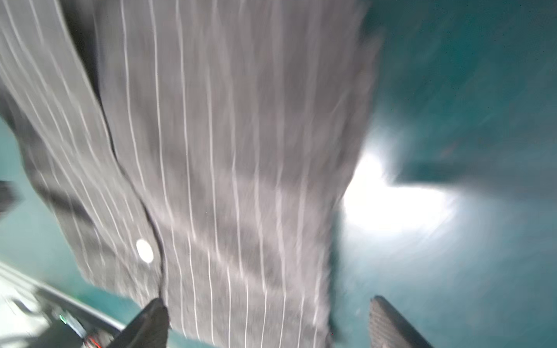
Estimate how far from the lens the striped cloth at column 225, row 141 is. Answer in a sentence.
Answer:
In this image, the depth of the striped cloth at column 225, row 141 is roughly 12.9 cm.
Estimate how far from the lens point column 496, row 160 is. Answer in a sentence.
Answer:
In this image, the depth of point column 496, row 160 is roughly 10.6 cm.
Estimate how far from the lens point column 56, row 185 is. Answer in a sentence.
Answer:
In this image, the depth of point column 56, row 185 is roughly 21.5 cm.
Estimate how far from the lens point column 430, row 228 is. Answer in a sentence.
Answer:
In this image, the depth of point column 430, row 228 is roughly 12.7 cm.
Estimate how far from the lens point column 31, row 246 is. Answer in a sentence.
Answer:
In this image, the depth of point column 31, row 246 is roughly 35.8 cm.
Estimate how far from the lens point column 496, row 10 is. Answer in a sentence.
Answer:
In this image, the depth of point column 496, row 10 is roughly 8.7 cm.
